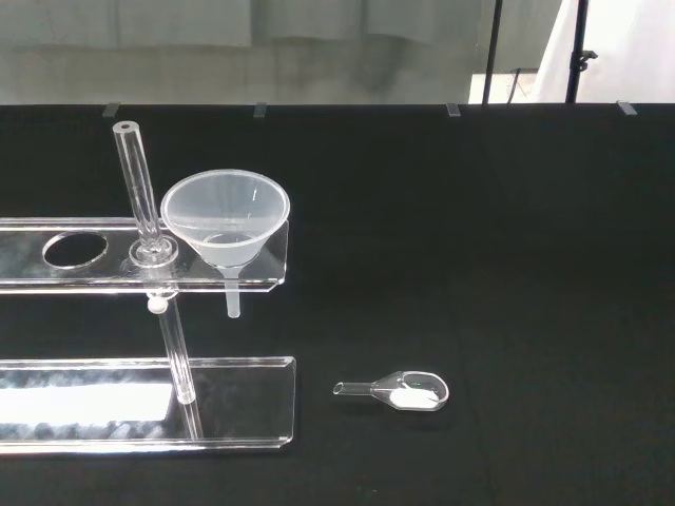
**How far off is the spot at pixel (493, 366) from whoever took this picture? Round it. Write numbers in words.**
sixty-four centimetres

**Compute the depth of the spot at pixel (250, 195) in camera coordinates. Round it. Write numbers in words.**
forty-eight centimetres

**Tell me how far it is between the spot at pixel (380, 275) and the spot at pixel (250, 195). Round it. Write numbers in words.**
twenty-nine centimetres

